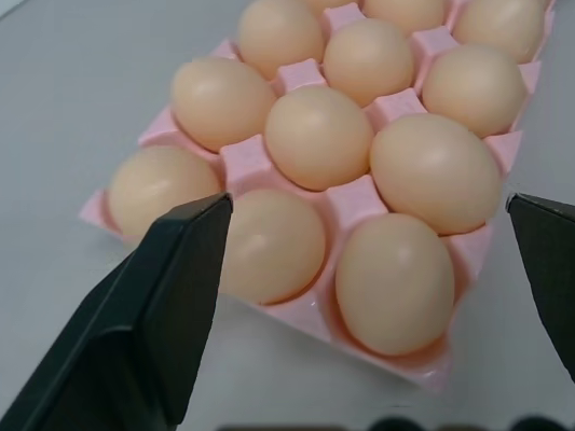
Before I do anything, I need to know how wide the pale orange-tan egg is.
=> about 36 mm
